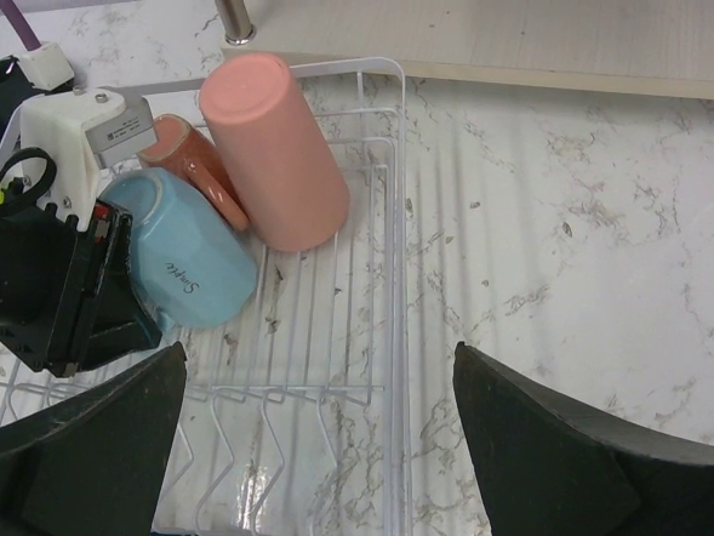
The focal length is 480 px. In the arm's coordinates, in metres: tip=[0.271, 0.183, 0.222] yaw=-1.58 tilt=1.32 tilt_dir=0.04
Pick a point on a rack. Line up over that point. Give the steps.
Rack: pixel (290, 457)
Going straight down, the gripper lands at: (377, 447)
Offset right in the picture ~ -0.064 m
Offset up in the picture ~ -0.006 m
Picture right, in the arm's axes = (cos(yaw), sin(yaw)) = (cos(-1.58), sin(-1.58)) = (-0.009, -1.000)
Picture up, in the arm's axes = (-sin(yaw), cos(yaw)) = (1.000, -0.009)
Move = offset right * picture right + offset up * picture up = -0.064 * (-0.009, -1.000) + (-0.006) * (1.000, -0.009) = (-0.005, 0.064) m
New position = tip + move = (0.271, 0.183) + (-0.005, 0.064) = (0.266, 0.247) m
Length of the move = sqrt((-0.005)**2 + 0.064**2) = 0.064 m
Lined up before the move (within 0.02 m)? 0.064 >= 0.02, so no
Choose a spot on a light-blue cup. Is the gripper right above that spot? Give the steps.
Light-blue cup: pixel (189, 266)
Going straight down, the gripper lands at: (377, 447)
Offset right in the picture ~ -0.105 m
Offset up in the picture ~ 0.100 m
Picture right, in the arm's axes = (cos(yaw), sin(yaw)) = (cos(-1.58), sin(-1.58)) = (-0.009, -1.000)
Picture up, in the arm's axes = (-sin(yaw), cos(yaw)) = (1.000, -0.009)
Move = offset right * picture right + offset up * picture up = -0.105 * (-0.009, -1.000) + 0.100 * (1.000, -0.009) = (0.101, 0.104) m
New position = tip + move = (0.271, 0.183) + (0.101, 0.104) = (0.372, 0.287) m
Length of the move = sqrt(0.101**2 + 0.104**2) = 0.145 m
Lined up (within 0.02 m)? 0.145 >= 0.02, so no
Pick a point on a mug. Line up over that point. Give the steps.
Mug: pixel (270, 142)
Going straight down, the gripper lands at: (377, 447)
Offset right in the picture ~ -0.045 m
Offset up in the picture ~ 0.164 m
Picture right, in the arm's axes = (cos(yaw), sin(yaw)) = (cos(-1.58), sin(-1.58)) = (-0.009, -1.000)
Picture up, in the arm's axes = (-sin(yaw), cos(yaw)) = (1.000, -0.009)
Move = offset right * picture right + offset up * picture up = -0.045 * (-0.009, -1.000) + 0.164 * (1.000, -0.009) = (0.164, 0.044) m
New position = tip + move = (0.271, 0.183) + (0.164, 0.044) = (0.435, 0.227) m
Length of the move = sqrt(0.164**2 + 0.044**2) = 0.170 m
Lined up before the move (within 0.02 m)? 0.170 >= 0.02, so no
